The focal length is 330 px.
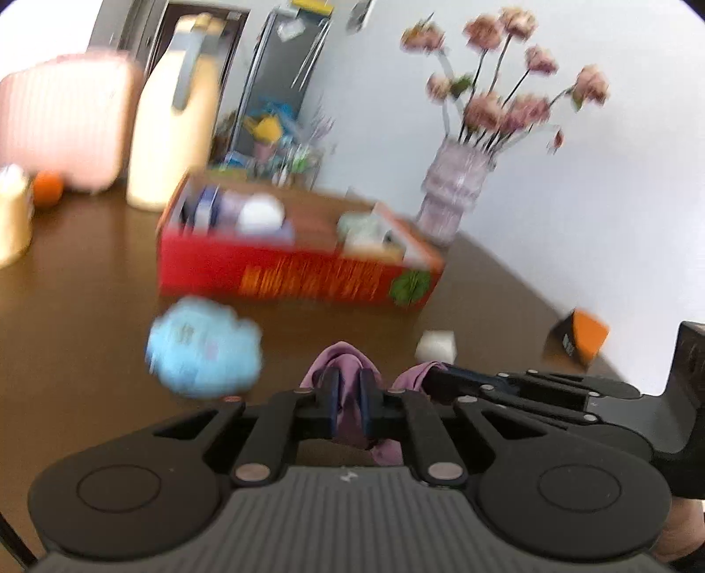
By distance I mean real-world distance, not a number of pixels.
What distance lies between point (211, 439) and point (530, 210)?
85.6cm

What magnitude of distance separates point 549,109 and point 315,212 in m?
0.548

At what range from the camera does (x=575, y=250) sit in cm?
61.1

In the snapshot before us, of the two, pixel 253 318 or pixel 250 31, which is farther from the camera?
pixel 250 31

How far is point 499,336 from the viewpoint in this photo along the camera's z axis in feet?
1.474

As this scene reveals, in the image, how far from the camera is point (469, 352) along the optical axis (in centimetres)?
38.8

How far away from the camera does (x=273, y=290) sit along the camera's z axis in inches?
13.30

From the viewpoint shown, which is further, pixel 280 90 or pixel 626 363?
pixel 280 90

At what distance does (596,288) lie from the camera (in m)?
0.561

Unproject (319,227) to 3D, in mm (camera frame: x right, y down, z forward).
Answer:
(-49, -107, 510)

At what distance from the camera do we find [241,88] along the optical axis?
3.662 metres

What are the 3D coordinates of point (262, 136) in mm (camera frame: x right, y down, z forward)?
(-732, -1309, 2431)

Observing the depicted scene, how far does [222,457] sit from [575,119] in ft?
2.932

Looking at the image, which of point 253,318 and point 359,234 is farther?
point 359,234

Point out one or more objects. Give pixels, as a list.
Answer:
- purple cloth (348, 408)

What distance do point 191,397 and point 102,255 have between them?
233mm

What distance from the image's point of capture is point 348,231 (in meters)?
0.492

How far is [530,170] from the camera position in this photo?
71.8 cm
